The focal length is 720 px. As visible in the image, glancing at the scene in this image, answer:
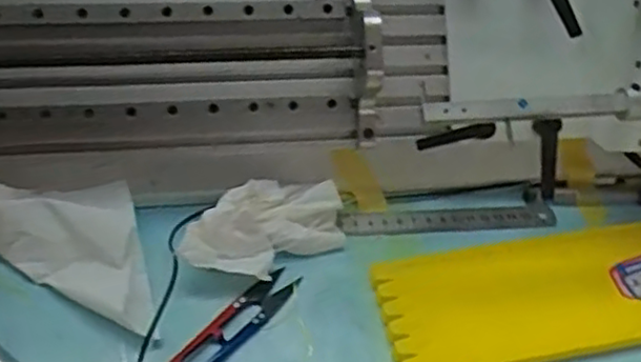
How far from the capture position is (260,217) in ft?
1.50

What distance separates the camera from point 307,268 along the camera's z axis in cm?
45.8

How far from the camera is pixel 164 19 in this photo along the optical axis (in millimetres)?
463

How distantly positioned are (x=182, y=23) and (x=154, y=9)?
2.0 centimetres

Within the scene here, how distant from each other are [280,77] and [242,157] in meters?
0.06

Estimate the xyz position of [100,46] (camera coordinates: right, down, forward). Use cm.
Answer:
(-14.3, -8.7, 47.1)

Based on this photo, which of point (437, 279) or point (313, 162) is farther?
point (313, 162)

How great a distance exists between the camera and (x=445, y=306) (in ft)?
1.40

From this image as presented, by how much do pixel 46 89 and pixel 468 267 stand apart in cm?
28.7

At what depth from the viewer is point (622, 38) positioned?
44.3cm

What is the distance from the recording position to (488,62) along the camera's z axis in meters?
0.49

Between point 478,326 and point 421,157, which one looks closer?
point 478,326

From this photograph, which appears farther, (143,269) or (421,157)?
(421,157)

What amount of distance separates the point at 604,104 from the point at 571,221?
13.0 centimetres

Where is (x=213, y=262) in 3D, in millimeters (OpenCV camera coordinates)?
(-65, 49, 436)

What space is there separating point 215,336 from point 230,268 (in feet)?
0.14

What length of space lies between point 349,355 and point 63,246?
185mm

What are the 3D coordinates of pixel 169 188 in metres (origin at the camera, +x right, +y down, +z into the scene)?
(-0.100, 0.005, 0.479)

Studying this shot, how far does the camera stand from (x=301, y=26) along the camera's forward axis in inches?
18.67

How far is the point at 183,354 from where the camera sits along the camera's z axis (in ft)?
1.34

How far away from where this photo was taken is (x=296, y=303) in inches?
17.41
